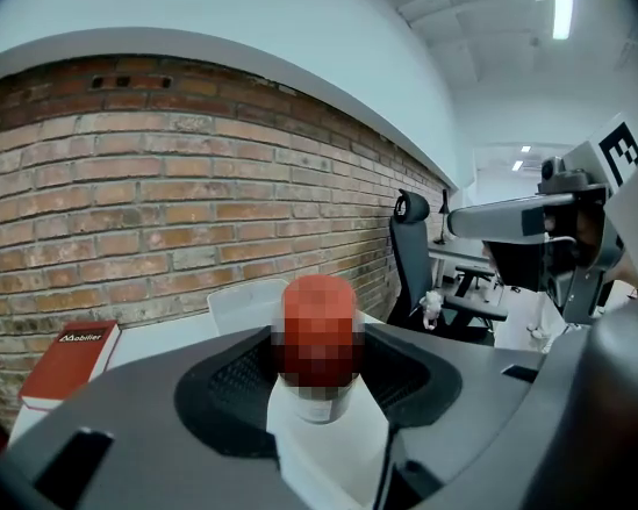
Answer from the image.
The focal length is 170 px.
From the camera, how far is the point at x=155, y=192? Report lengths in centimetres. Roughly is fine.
I'd say 29 centimetres.
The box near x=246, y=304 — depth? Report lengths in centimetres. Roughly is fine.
It's about 34 centimetres away.
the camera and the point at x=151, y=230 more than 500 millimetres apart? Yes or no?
no
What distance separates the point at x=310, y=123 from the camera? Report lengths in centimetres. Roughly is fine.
The depth is 50 centimetres.
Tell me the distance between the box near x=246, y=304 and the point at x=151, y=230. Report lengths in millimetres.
I get 277 millimetres.
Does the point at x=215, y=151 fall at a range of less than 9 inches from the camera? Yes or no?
no
